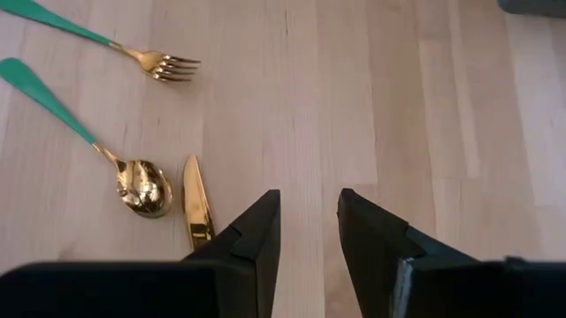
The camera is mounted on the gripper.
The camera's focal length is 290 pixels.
Query: For someone standing in front of the camera and facing it, is the knife blade at [196, 212] to their left or right? Answer in JSON.
Result: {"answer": "right"}
Query: Of the gripper's right or left sides in the wrist camera view, which one lacks the spoon at [142, 189]? Answer in JSON.
Result: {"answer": "right"}
Query: For a loop over y counting down from height-1 in top-left-origin pixel coordinates, which is reached first, the knife blade at [196, 212] or the fork at [160, 64]? Answer in JSON.
Result: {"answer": "the knife blade"}
Query: If this photo were placed immediately to the left of another photo, would the spoon at [142, 189] be closer to the join than to this photo's outer edge? Answer in JSON.
Result: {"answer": "no"}
Query: If this image is rotated 90 degrees clockwise, would the fork at [160, 64] end up below or above the gripper? Answer in JSON.
Result: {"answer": "above"}
